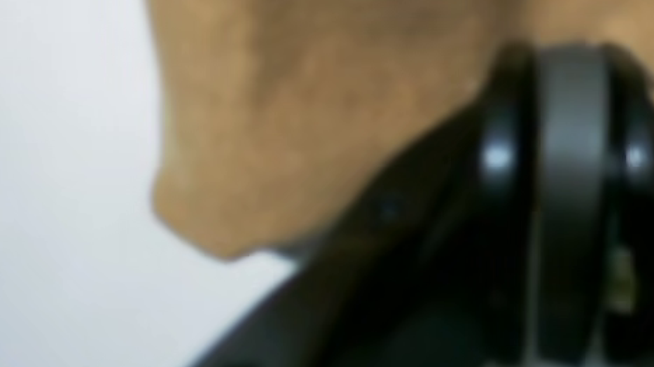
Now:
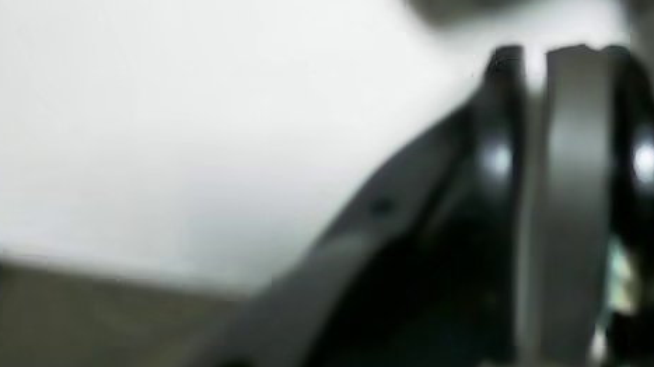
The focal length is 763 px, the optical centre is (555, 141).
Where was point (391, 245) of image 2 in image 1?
on the gripper
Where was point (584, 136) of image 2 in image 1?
moved
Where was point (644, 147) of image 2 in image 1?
on the gripper
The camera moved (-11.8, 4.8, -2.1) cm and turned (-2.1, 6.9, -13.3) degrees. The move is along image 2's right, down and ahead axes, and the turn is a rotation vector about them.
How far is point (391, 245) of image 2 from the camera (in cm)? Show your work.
Match in image 1: it moves with the camera, so can't triangulate
Estimated depth ≈ 7.9 cm
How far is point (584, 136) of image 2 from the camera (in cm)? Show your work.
Match in image 1: it moved, so can't triangulate
Estimated depth ≈ 9.4 cm
